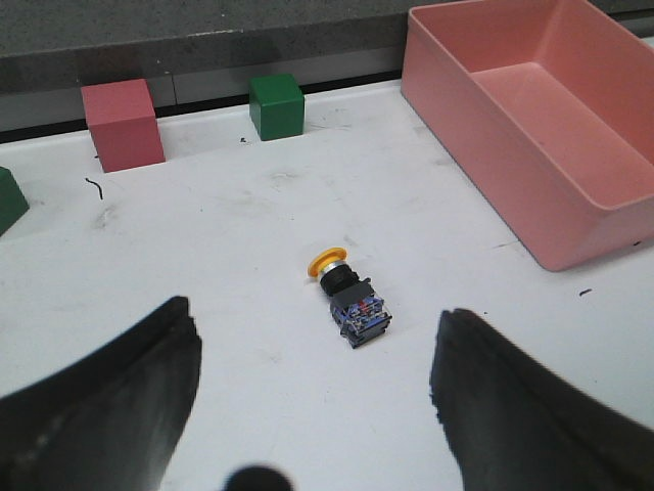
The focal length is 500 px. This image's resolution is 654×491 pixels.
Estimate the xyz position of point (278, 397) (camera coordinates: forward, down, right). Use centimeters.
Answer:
(37.2, 12.9, -3.6)

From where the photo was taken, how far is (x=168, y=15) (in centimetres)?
51.1

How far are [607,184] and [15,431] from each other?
1.953ft

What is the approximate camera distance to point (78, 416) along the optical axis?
0.07 meters

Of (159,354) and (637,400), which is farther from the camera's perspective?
(637,400)

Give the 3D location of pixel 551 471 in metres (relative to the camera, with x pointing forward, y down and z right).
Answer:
(0.073, 0.036, 0.032)

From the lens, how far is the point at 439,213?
0.50m

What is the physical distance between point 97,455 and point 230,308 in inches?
13.70

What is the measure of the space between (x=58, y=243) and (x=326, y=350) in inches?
9.84

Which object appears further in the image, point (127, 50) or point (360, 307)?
point (127, 50)

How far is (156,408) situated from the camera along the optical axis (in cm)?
9.0

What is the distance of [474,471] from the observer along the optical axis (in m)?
0.10

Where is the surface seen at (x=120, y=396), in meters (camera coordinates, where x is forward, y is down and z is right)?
(0.077, 0.027, -0.032)

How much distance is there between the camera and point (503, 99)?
628mm

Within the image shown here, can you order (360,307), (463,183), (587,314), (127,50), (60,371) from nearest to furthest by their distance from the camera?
1. (60,371)
2. (360,307)
3. (587,314)
4. (127,50)
5. (463,183)

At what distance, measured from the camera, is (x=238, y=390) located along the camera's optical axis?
0.37m

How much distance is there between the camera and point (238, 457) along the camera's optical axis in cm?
34.3

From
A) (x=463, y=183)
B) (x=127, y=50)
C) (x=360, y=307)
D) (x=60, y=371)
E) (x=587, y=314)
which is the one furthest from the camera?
(x=463, y=183)

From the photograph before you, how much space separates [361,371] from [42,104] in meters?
0.40

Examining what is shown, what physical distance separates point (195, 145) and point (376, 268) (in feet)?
0.77

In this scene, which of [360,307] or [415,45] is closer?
[360,307]

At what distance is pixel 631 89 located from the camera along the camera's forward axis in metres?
0.58

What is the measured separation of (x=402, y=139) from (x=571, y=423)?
51.2cm
